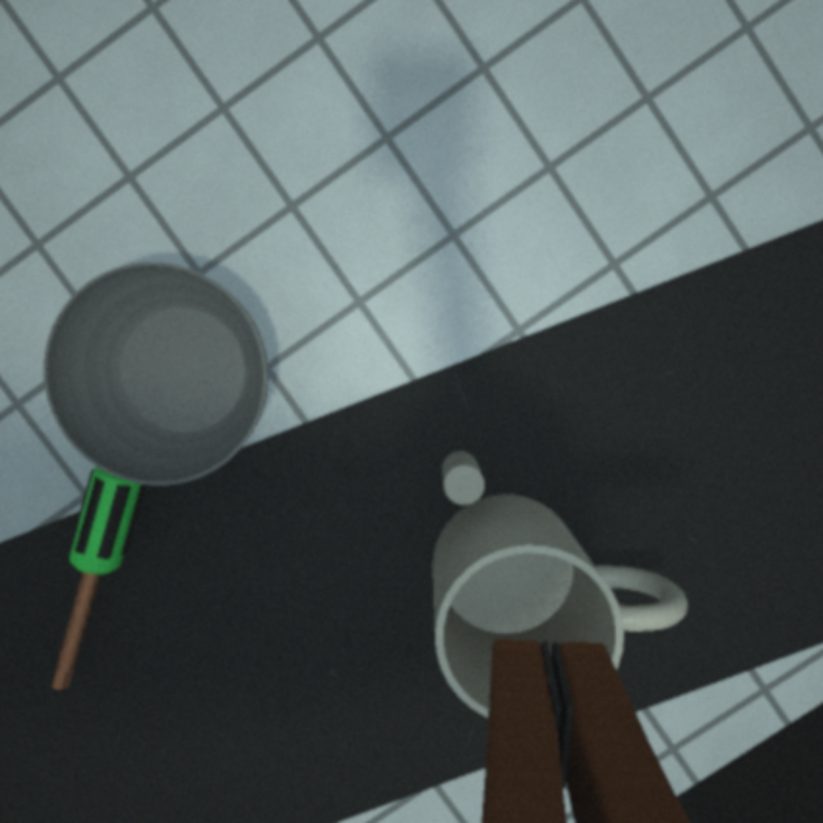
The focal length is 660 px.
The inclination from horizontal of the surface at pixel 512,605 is 0°.
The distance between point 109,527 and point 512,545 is 19.1 cm.
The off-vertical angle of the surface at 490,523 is 0°.
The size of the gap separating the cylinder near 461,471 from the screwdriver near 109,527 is 14.6 cm.
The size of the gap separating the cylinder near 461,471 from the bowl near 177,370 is 8.7 cm.
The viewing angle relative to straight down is 7°.
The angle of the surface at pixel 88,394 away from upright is 32°.
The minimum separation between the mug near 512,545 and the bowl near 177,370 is 10.3 cm.
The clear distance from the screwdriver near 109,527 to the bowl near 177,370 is 1.1 cm.
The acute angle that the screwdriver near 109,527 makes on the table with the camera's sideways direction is 73°.
